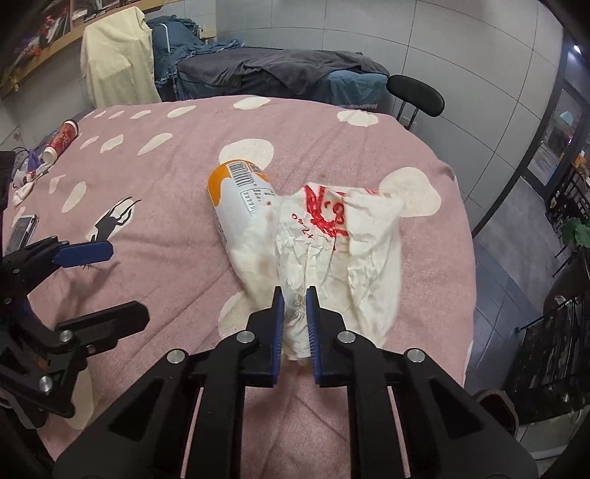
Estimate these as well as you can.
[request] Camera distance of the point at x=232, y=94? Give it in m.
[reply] approx. 0.827 meters
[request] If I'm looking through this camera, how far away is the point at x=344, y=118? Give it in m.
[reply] approx. 0.304 meters
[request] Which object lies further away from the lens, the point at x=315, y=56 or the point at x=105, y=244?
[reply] the point at x=315, y=56
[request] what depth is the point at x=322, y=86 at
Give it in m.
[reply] approx. 0.648 meters
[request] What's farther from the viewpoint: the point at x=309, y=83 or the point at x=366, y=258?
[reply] the point at x=309, y=83
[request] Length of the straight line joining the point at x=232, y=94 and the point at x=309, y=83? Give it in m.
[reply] approx. 0.395 meters
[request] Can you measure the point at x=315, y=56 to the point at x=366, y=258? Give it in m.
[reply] approx. 0.846 meters
